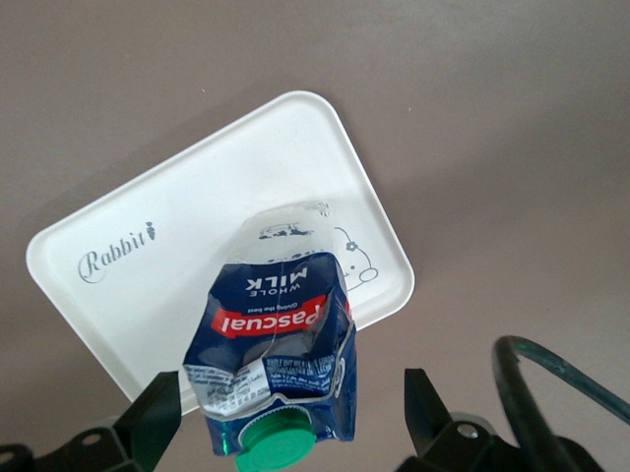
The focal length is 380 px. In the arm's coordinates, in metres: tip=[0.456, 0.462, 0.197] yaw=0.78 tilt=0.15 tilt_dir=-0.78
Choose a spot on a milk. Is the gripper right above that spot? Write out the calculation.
Milk: pixel (280, 343)
Spot straight below the gripper: (292, 376)
Error right in the picture ≈ -0.005 m
Error up in the picture ≈ 0.015 m
Picture right, in the arm's axes = (cos(yaw), sin(yaw)) = (cos(0.78), sin(0.78)) = (0.711, 0.703)
Picture up, in the arm's axes = (-sin(yaw), cos(yaw)) = (-0.703, 0.711)
Move = error right × picture right + error up × picture up = -0.005 × (0.711, 0.703) + 0.015 × (-0.703, 0.711) = (-0.014, 0.007) m
Target = tip + move = (0.456, 0.462) + (-0.014, 0.007) = (0.442, 0.469) m
Length of the move = √((-0.014)² + 0.007²) = 0.016 m
Lined up (within 0.02 m)? 0.016 < 0.02, so yes
